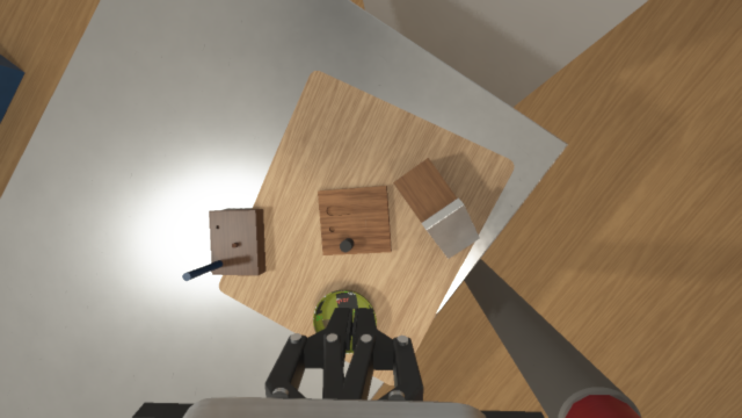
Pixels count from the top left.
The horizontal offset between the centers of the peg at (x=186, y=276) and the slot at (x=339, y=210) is 0.172 m.
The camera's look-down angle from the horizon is 82°.
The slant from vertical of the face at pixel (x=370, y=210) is 90°.
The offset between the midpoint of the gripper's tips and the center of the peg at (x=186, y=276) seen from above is 0.217 m.
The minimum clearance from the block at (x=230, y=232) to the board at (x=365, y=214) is 0.079 m.
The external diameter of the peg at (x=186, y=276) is 0.010 m.
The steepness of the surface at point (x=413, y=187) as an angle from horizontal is 0°.
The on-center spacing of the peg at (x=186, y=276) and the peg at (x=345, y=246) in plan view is 0.170 m.
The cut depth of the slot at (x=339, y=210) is 0.005 m.
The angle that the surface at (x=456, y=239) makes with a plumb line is 40°.
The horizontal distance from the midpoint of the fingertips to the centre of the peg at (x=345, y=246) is 0.046 m.
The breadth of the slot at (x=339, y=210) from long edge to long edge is 0.012 m.
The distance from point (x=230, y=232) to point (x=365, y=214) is 0.175 m.
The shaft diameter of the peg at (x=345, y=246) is 0.014 m.
